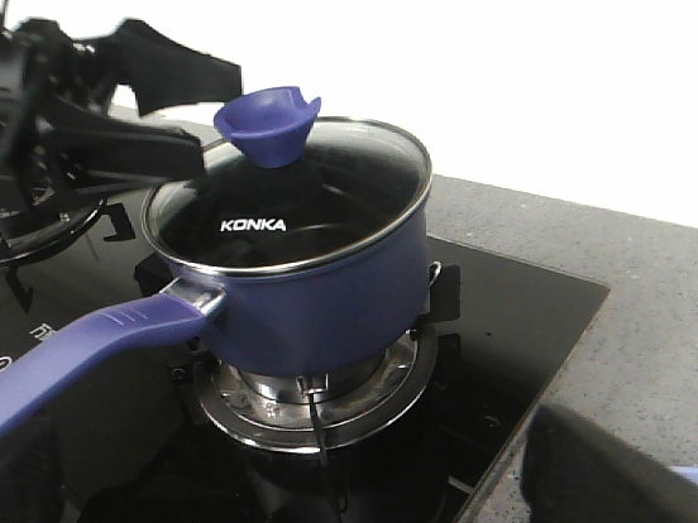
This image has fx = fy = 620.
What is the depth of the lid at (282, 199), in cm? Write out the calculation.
Real size ≈ 16.4 cm
Opposite edges: (146, 232), (429, 165)
Size in pixels = √((429 - 146)² + (232 - 165)²) = 291 px
Depth = focal length · real size / size in pixels = 620 · 16.4 / 291 = 34.9 cm
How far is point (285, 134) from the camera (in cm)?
32.8
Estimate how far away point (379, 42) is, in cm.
59.7
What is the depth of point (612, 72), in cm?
48.1
